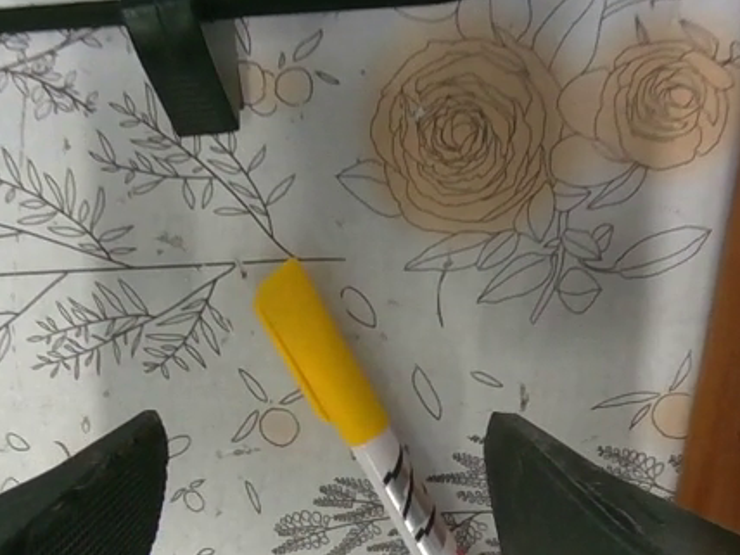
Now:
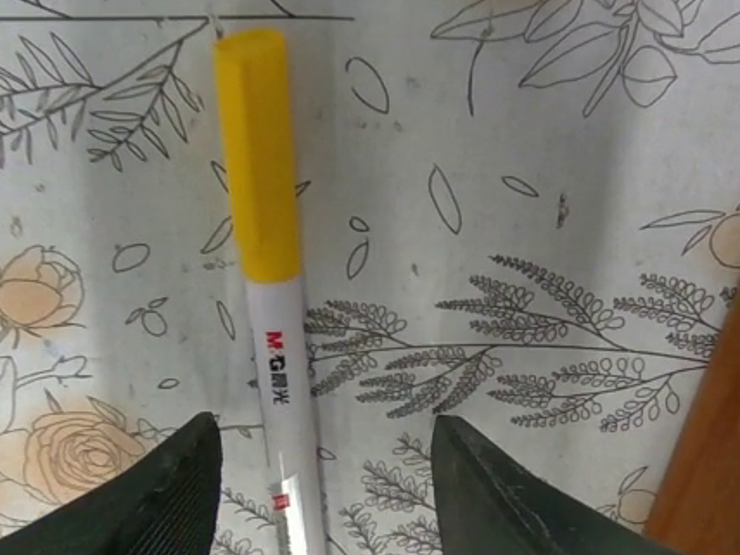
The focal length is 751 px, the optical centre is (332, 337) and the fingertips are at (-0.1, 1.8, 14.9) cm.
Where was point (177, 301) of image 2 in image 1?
[212, 482]
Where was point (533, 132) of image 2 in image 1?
[492, 336]
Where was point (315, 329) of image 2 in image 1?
[327, 502]
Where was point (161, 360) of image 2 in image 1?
[199, 532]
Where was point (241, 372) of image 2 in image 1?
[266, 541]
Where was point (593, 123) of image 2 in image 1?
[540, 328]
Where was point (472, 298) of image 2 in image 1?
[457, 472]
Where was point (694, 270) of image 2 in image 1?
[642, 442]
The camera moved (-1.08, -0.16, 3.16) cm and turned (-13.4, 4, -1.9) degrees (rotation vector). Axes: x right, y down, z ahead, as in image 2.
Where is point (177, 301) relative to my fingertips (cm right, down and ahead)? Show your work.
In image 1: (212, 482)
Lens distortion: small
With the camera's turn undone = (212, 482) rotated by (13.4, -4, 1.9) degrees = (158, 300)
Parallax in x = 158 - 177 = -19 px
Pixels from centre = 158 - 332 = -174 px
Depth = (focal length × move right - pixels from centre × move ahead) / parallax = (751 × (-1.08) - (-174) × 3.16) / (-19) = (-811.08 - (-549.84)) / (-19) = -261.24 / (-19) = 13.7 cm
Right of the camera = (x - centre x) × depth / focal length = (177 - 332) × 13.7 / 751 = -2.8 cm
Down from the camera = (y - centre y) × depth / focal length = (301 - 337) × 13.7 / 751 = -0.7 cm
From the fingertips = (right, down, depth) - fingertips = (-2.8, -0.7, 13.7) - (-0.1, 1.8, 14.9) = (-2.7, -2.5, -1.2) cm
Between the fingers? no
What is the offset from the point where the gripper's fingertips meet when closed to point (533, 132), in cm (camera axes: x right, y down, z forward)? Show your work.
In image 1: (492, 336)
Lens distortion: small
With the camera's turn undone = (492, 336) rotated by (13.4, -4, 1.9) degrees = (444, 163)
Parallax in x = 444 - 533 = -89 px
Pixels from centre = 444 - 332 = 112 px
Depth = (focal length × move right - pixels from centre × move ahead) / parallax = (751 × (-1.08) - 112 × 3.16) / (-89) = (-811.08 - 353.92) / (-89) = -1165 / (-89) = 13.1 cm
Right of the camera = (x - centre x) × depth / focal length = (533 - 332) × 13.1 / 751 = 3.5 cm
Down from the camera = (y - centre y) × depth / focal length = (132 - 337) × 13.1 / 751 = -3.6 cm
From the fingertips = (right, down, depth) - fingertips = (3.5, -3.6, 13.1) - (-0.1, 1.8, 14.9) = (3.6, -5.4, -1.8) cm
Between the fingers? no
